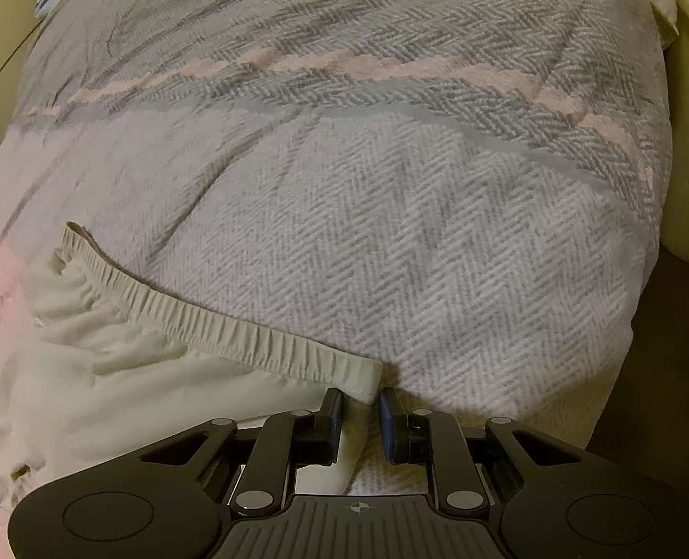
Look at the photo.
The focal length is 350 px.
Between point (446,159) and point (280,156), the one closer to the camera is point (446,159).
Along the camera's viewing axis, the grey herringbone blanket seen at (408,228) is 0.171 meters out.
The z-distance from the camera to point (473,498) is 0.053 meters.
